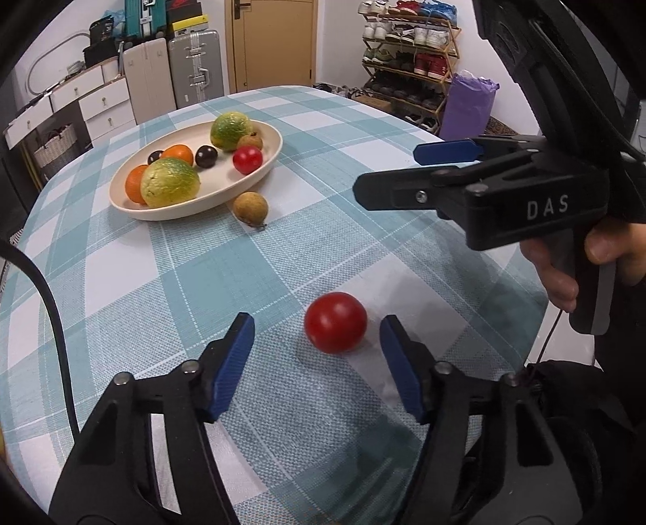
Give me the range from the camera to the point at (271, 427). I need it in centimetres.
11.2 cm
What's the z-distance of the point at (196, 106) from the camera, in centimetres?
50.4 cm
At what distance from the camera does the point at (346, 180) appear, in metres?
0.268 m
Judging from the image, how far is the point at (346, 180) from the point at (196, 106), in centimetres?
51.4 cm
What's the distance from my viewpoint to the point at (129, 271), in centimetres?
17.6 cm
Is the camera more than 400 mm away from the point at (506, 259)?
no
